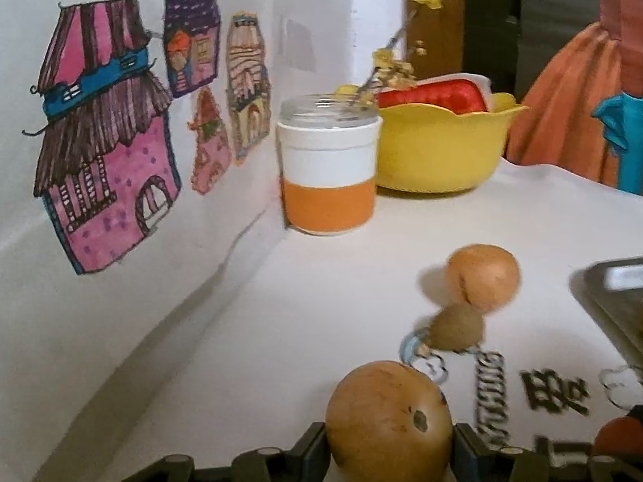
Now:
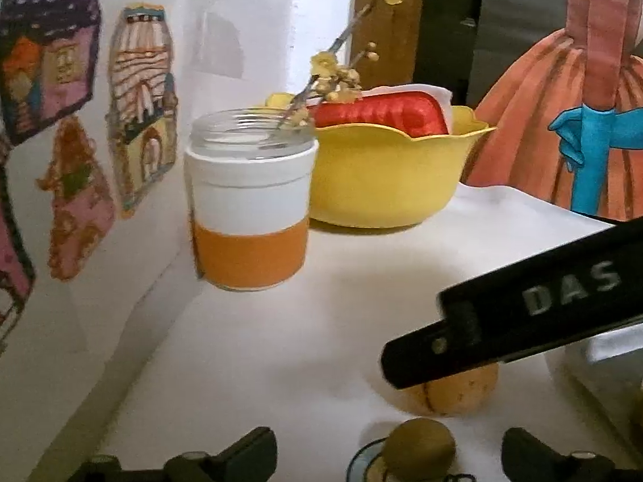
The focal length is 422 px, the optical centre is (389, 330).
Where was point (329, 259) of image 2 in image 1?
[391, 217]
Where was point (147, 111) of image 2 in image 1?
[250, 91]
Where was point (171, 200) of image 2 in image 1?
[266, 161]
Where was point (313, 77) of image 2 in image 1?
[375, 69]
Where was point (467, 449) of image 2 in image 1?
[495, 333]
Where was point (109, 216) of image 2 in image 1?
[228, 160]
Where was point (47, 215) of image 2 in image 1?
[193, 147]
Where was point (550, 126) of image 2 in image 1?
[593, 113]
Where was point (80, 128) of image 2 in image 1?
[211, 95]
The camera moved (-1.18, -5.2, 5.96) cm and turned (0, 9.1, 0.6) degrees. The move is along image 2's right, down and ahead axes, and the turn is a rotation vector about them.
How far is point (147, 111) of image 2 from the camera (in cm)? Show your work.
Same point in image 1: (250, 91)
Lens distortion: too large to triangulate
Estimated depth ≈ 16.5 cm
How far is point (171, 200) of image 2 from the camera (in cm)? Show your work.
Same point in image 1: (266, 161)
Lens distortion: too large to triangulate
Estimated depth ≈ 21.4 cm
